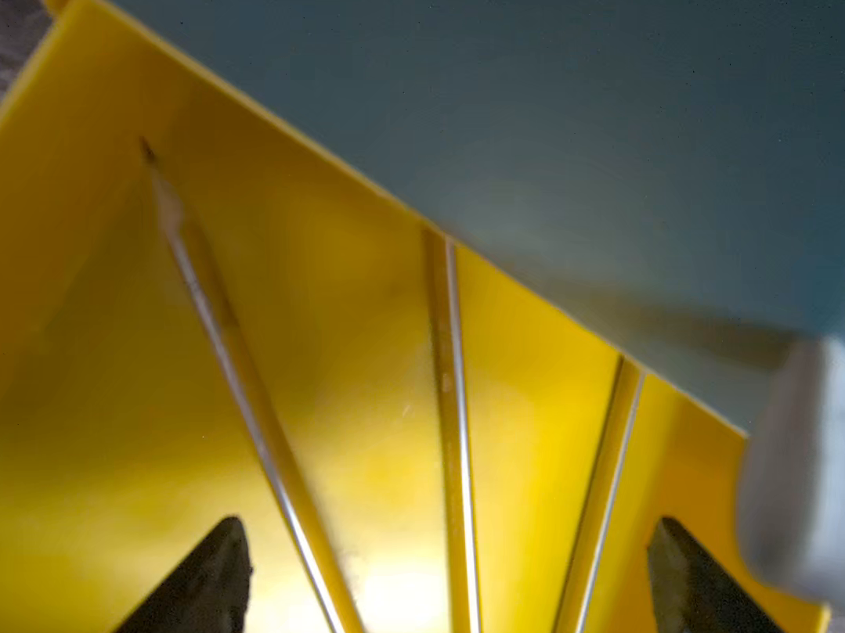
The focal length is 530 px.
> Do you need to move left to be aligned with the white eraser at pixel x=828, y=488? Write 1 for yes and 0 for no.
0
